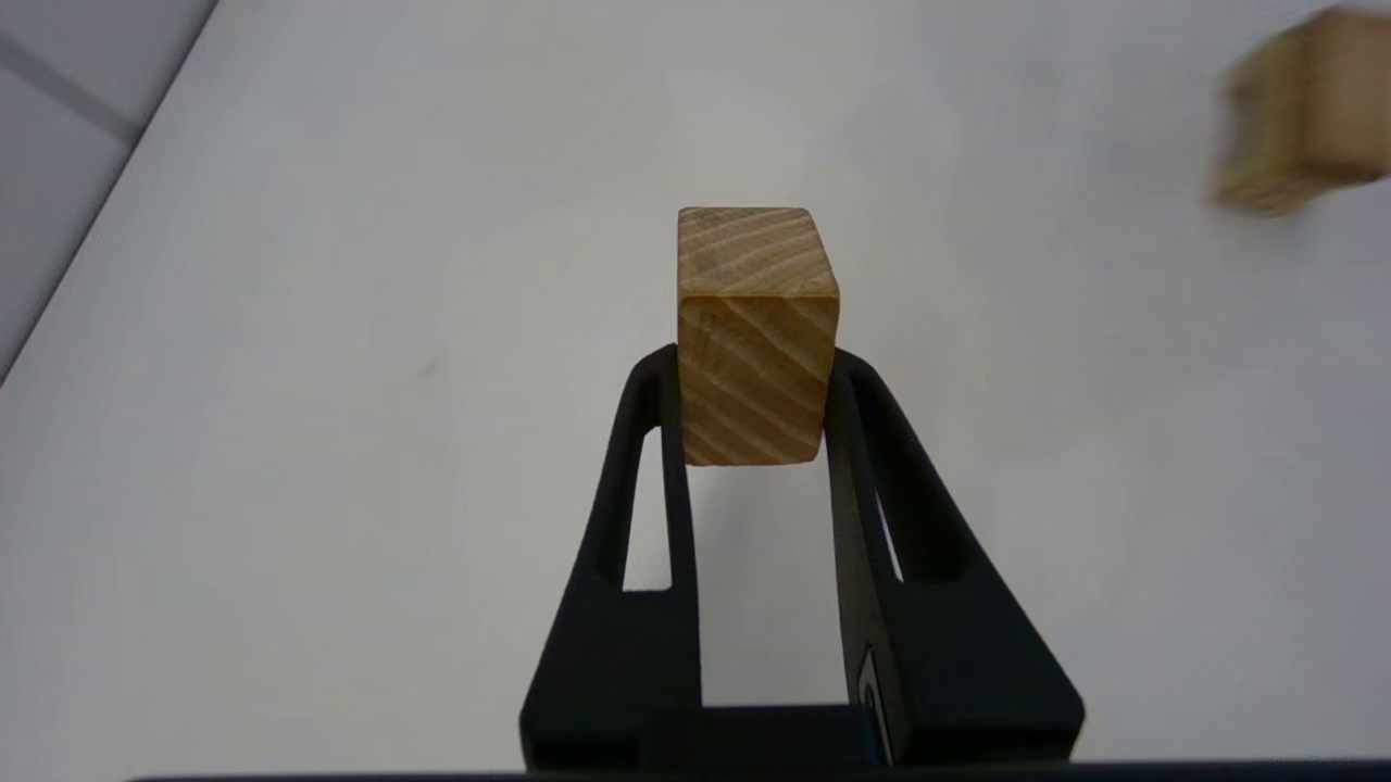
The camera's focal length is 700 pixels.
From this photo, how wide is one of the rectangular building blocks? Around 2.6 centimetres
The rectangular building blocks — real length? Around 4.7 centimetres
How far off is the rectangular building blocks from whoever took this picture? Around 11.4 centimetres
